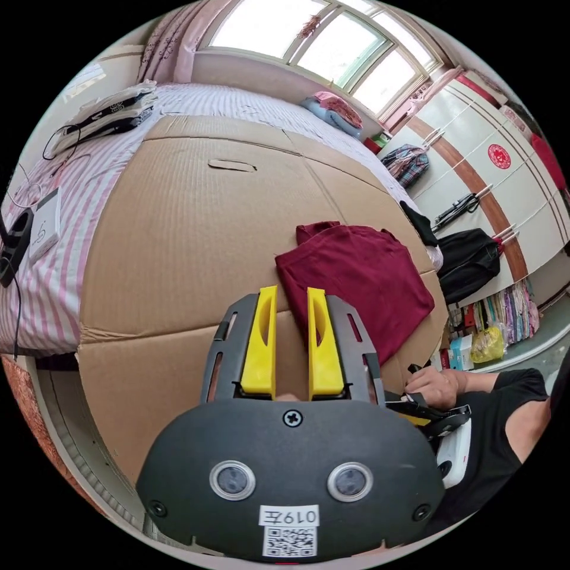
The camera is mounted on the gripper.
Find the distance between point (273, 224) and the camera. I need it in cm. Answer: 39.2 cm.
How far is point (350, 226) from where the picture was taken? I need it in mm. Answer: 510 mm.
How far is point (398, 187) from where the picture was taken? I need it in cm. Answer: 157.2 cm.
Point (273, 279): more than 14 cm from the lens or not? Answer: Yes.
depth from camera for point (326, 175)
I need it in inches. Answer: 26.0 in.
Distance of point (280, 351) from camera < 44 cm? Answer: Yes.
